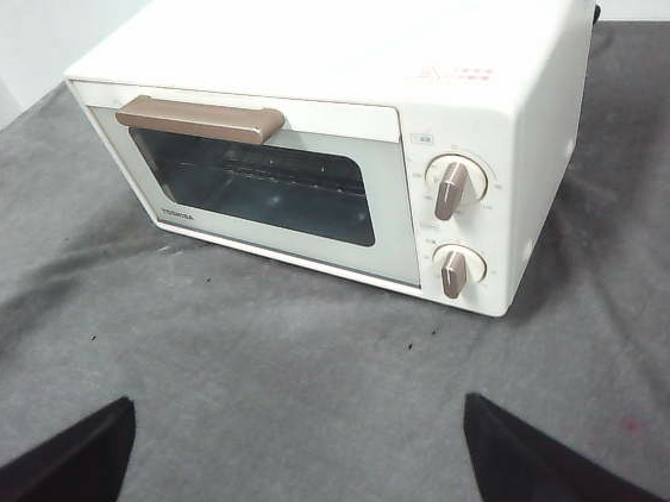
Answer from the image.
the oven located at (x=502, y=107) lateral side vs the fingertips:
Right.
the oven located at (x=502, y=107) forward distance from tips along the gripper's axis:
0.182 meters.
